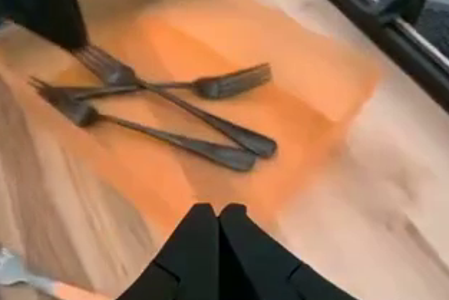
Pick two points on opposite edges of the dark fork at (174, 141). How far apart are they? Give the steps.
True span ≈ 19.8 cm
Opposite edges: (41, 96), (250, 168)
Apparent span = √((250 - 41)² + (168 - 96)²) = 221 px
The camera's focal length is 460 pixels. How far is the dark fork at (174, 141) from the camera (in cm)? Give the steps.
Distance from the camera = focal length × true span / apparent span = 460 × 19.8 / 221 = 41.2 cm
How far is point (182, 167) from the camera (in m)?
0.37
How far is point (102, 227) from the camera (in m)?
0.34
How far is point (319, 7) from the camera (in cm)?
47.8
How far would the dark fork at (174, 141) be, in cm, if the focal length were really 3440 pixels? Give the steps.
Distance from the camera = focal length × true span / apparent span = 3440 × 19.8 / 221 = 308.2 cm
